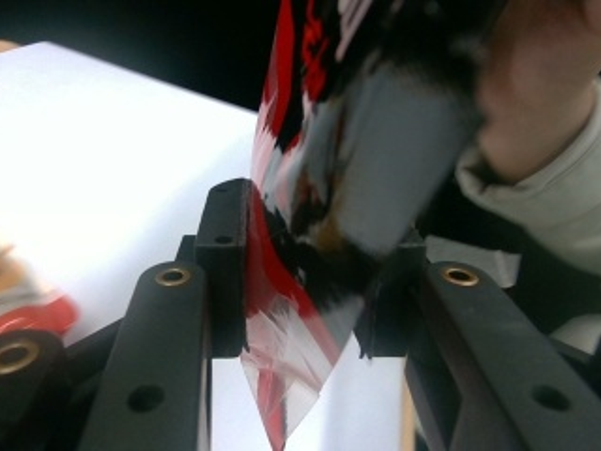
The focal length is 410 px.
Query: Which is further into the scene, the surface at (573, 188) or the surface at (4, 271)? Reply in plain English.
Result: Ranking the surface at (573, 188) and the surface at (4, 271) by depth, the farther comes out as the surface at (573, 188).
Query: Is it the surface at (198, 160) or the sachet at (308, 233) that's closer to the camera? Reply in plain English.
Result: Of the two, the surface at (198, 160) and the sachet at (308, 233), the one nearest the camera is the sachet at (308, 233).
Query: depth of the surface at (184, 282)
Reply in plain English.
Result: The depth of the surface at (184, 282) is 75 mm.
Query: Depth comparison between the surface at (280, 186) and the surface at (98, 62): which is farther? Reply in plain English.
Result: Comparing the surface at (98, 62) and the surface at (280, 186), the more distant object is the surface at (98, 62).
Query: Any idea how far the surface at (280, 186) is from the sachet at (308, 233)? Reply in plain English.
Result: The distance of the surface at (280, 186) from the sachet at (308, 233) is about 12 mm.
Query: Distance from the surface at (573, 188) to the surface at (179, 168)? Reply in plain English.
Result: Measured in 3D, the distance from the surface at (179, 168) to the surface at (573, 188) is 304 mm.
Query: camera to the surface at (179, 168) distance pls
Reply in plain English.
Result: Judging by eye, the surface at (179, 168) is 377 mm from the camera.
